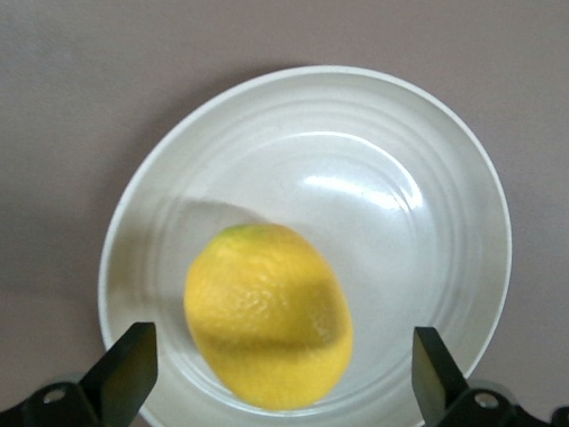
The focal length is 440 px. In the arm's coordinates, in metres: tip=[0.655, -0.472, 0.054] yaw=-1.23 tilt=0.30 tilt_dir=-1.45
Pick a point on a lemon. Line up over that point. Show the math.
Lemon: at (265, 303)
Going straight down, the gripper lands at: (285, 347)
Offset right in the image ≈ -0.007 m
Offset up in the image ≈ 0.018 m
Image right, in the arm's axes = (cos(yaw), sin(yaw)) = (cos(-1.23), sin(-1.23)) = (0.334, -0.942)
Image up, in the arm's axes = (-sin(yaw), cos(yaw)) = (0.942, 0.334)
Move = offset right · image right + offset up · image up = -0.007 · (0.334, -0.942) + 0.018 · (0.942, 0.334) = (0.015, 0.013) m
New position = tip + move = (0.655, -0.472) + (0.015, 0.013) = (0.670, -0.459) m
Distance to move = √(0.015² + 0.013²) = 0.01985 m
Lined up already (within 0.02 m)? 0.01985 < 0.02, so yes
